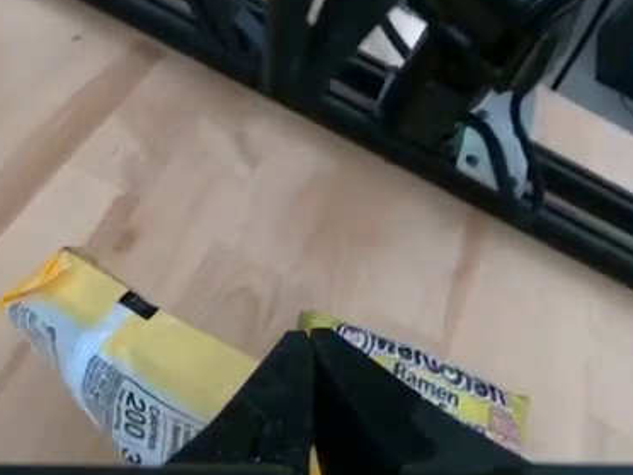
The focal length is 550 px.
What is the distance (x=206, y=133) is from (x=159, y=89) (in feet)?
0.146

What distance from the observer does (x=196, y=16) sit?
1.160 feet

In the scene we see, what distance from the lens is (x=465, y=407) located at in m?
0.267

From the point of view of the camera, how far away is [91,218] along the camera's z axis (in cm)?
27.7

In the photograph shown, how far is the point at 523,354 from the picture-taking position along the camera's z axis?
33.7 cm

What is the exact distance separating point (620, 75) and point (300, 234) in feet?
8.186

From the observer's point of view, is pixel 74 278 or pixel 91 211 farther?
pixel 91 211

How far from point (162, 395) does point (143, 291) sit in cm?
15.7

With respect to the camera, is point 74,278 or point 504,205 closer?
point 74,278

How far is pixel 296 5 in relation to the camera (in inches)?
5.85

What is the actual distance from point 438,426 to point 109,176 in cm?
26.9

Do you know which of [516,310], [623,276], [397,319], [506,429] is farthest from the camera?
[623,276]

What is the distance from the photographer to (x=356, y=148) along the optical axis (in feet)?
1.261

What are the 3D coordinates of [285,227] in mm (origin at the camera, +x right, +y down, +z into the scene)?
(-19, -6, 323)

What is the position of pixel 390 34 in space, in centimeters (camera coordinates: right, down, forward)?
(5.8, -16.2, 45.6)

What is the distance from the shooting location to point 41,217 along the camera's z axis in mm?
267

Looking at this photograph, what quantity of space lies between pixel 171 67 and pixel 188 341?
27.9 centimetres

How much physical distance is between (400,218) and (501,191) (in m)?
0.071

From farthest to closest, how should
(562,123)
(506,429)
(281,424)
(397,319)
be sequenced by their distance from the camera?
(562,123), (397,319), (506,429), (281,424)

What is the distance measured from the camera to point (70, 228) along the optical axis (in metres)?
0.269

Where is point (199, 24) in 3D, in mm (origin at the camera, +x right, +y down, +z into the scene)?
(-77, -140, 359)

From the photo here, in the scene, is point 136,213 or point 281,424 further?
point 136,213

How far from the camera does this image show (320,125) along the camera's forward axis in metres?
0.383
